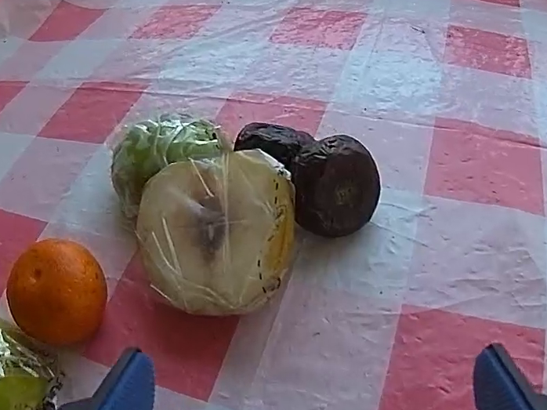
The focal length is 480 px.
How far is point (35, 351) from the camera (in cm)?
15.8
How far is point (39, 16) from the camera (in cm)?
35.8
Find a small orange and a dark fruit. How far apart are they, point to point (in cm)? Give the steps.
Small orange: at (58, 291), depth ≈ 15.5 cm
Dark fruit: at (337, 184), depth ≈ 17.9 cm
Offset in the image plane ≈ 10.8 cm
Depth offset = 17.9 - 15.5 = 2.4 cm
Straight-line distance = √(offset in the image plane² + depth offset²) = √(10.8² + 2.4²) = 11.1 cm
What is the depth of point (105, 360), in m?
0.17
